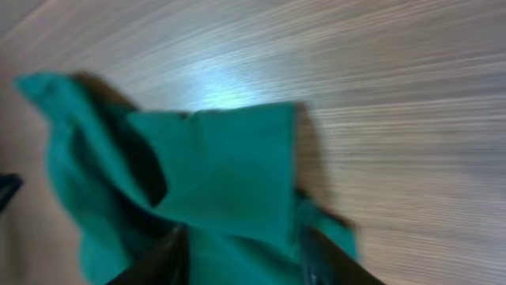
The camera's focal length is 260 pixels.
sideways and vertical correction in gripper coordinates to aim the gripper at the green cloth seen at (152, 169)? 4.6 inches left / 3.3 inches down.
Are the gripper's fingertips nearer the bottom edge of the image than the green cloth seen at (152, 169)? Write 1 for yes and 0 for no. 1.
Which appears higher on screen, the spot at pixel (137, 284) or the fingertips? The fingertips.
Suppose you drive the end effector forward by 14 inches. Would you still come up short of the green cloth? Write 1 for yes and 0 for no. 0
